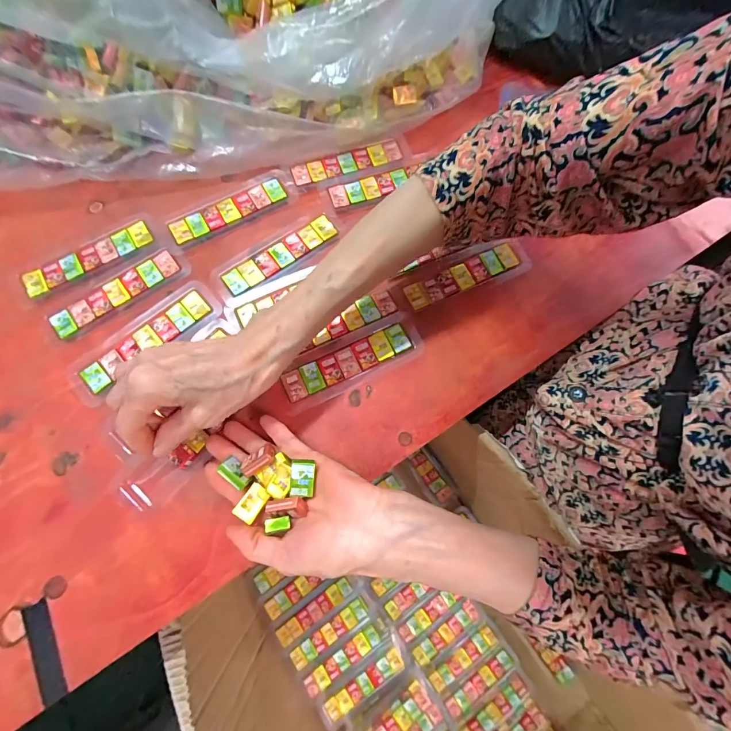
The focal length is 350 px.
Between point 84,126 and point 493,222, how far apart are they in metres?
0.398

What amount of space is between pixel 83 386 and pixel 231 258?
0.171 m

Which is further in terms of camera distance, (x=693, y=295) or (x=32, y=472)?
(x=693, y=295)

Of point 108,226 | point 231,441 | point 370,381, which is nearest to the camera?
point 231,441

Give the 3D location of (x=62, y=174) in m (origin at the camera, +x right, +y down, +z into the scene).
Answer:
(-0.306, -0.193, 0.349)

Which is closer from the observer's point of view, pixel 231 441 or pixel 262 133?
pixel 231 441

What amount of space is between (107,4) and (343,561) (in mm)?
479

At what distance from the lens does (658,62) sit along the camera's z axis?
175mm

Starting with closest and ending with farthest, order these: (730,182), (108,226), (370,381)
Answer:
1. (730,182)
2. (370,381)
3. (108,226)

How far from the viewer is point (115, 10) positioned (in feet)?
0.966

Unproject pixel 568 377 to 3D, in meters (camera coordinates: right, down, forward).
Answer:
(0.202, 0.012, 0.344)

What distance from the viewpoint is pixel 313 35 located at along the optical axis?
300 millimetres

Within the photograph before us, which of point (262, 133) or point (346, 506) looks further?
point (262, 133)

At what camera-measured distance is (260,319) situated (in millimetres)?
243

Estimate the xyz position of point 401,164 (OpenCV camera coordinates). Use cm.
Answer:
(3.9, -21.7, 37.2)

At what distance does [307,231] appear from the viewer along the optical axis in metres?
0.345

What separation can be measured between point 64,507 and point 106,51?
415 millimetres

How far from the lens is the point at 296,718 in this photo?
17.61 inches

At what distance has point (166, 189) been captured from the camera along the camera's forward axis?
0.358 meters

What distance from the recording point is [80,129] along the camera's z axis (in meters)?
0.338

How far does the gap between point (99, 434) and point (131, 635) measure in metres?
0.155

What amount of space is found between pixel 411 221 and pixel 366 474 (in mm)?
199

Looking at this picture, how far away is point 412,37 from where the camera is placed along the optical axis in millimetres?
313
